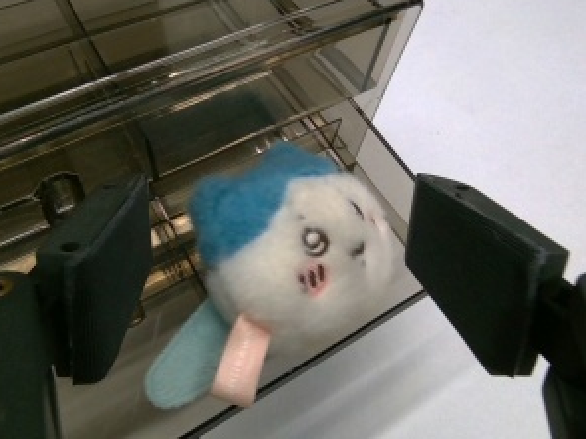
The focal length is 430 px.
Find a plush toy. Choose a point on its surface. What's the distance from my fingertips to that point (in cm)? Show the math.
Where the fingertips would meet: pixel (290, 208), depth ≈ 11.2 cm
Plush toy: pixel (296, 245), depth ≈ 10.8 cm
Forward = object depth - fingertip depth = 10.8 - 11.2 = -0.4 cm
Right of the fingertips ≈ 0.1 cm
Down from the fingertips ≈ 0.9 cm
Total distance = sqrt(forward^2 + right^2 + down^2) = sqrt((-0.4)^2 + 0.1^2 + 0.9^2) = 1.0 cm
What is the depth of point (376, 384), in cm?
16.3
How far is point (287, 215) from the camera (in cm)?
11.1
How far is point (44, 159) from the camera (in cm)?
9.5
